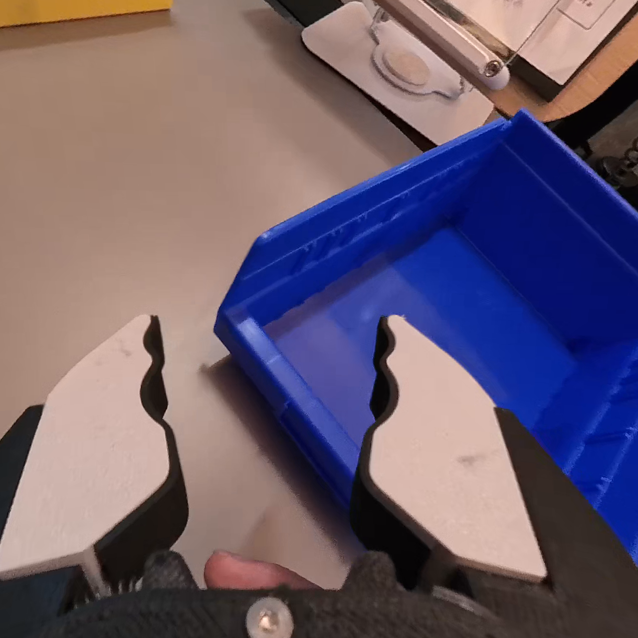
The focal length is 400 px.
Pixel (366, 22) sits 540 mm from the camera.
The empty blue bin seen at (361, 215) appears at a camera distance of 253 mm.
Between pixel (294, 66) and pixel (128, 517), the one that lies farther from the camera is pixel (294, 66).
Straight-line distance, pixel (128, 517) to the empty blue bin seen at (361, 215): 221 mm.
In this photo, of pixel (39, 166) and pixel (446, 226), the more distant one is pixel (446, 226).
